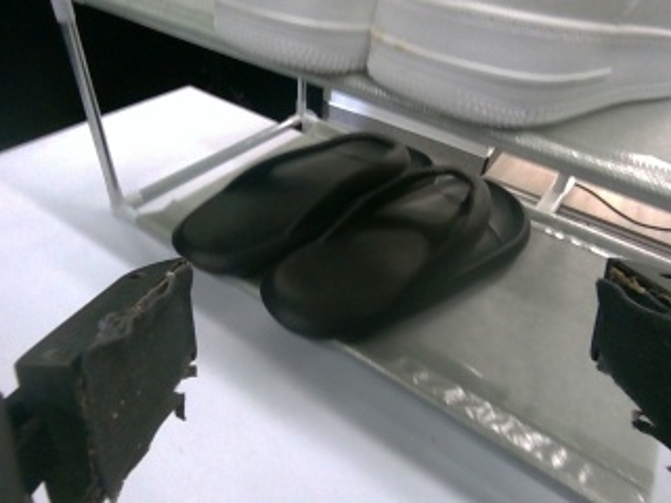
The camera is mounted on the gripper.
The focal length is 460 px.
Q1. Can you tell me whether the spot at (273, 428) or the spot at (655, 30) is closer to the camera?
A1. the spot at (655, 30)

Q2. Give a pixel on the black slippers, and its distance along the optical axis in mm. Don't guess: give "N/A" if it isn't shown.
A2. (361, 242), 360 mm

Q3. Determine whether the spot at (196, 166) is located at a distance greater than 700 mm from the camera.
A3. no

